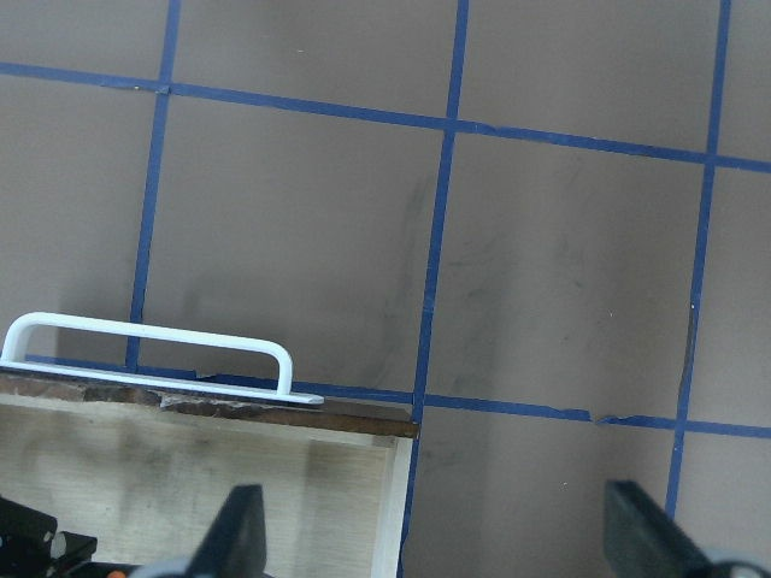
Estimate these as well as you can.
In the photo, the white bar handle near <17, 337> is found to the left of the gripper.
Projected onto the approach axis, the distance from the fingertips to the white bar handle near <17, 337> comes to 7 inches.
